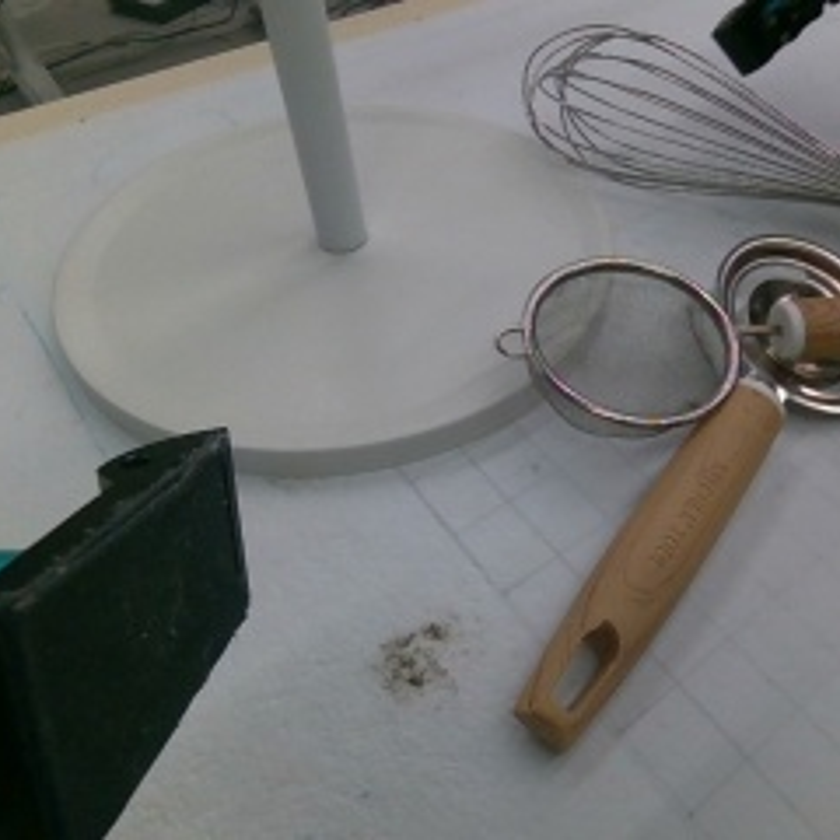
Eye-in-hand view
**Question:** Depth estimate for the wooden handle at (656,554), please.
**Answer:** 0.196 m

